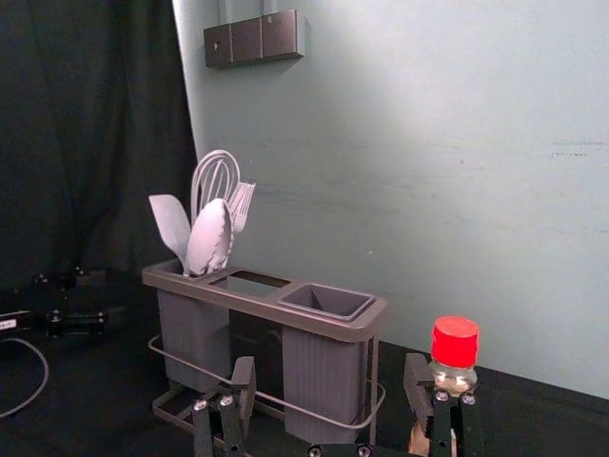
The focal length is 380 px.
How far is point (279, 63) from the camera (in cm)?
85.7
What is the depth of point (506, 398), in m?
0.421
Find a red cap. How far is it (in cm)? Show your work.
Position in the image: (455, 333)
Edges: (452, 366), (457, 316)
Apparent span = √((457 - 452)² + (366 - 316)²) = 50 px
Physical span ≈ 3.5 cm
Depth = focal length × physical span / apparent span = 380 × 3.5 / 50 = 26.6 cm
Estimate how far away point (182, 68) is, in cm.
93.3
